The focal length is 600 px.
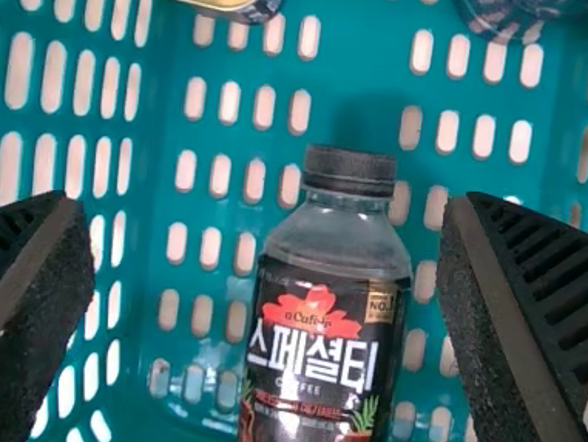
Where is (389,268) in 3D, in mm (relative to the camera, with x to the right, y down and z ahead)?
(38, 18, 239)

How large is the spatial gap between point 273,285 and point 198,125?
102mm

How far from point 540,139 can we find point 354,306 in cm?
13.1

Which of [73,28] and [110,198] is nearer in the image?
[73,28]

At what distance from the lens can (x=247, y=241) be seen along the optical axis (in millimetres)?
308

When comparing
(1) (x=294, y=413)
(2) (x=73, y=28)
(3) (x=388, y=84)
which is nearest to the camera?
(2) (x=73, y=28)

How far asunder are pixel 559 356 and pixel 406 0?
0.786 ft

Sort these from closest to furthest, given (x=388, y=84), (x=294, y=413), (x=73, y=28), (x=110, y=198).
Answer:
(x=73, y=28)
(x=294, y=413)
(x=110, y=198)
(x=388, y=84)

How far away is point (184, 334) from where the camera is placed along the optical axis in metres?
0.320

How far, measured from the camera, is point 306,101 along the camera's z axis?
29.4cm

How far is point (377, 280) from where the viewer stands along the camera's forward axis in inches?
9.30

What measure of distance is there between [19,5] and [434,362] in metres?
0.242

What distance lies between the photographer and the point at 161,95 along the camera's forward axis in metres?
0.293

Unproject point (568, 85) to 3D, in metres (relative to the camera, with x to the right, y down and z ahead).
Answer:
(0.127, -0.062, 0.271)

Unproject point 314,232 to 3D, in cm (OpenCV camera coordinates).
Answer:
(0.8, 0.4, 24.5)

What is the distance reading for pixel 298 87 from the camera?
11.56 inches

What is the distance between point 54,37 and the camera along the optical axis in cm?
21.0

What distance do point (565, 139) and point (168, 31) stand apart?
19.5cm

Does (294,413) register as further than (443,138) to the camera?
No

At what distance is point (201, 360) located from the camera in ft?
1.052

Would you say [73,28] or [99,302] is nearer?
[73,28]

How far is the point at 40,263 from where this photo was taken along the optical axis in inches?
3.84

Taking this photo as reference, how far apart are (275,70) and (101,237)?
0.374 ft
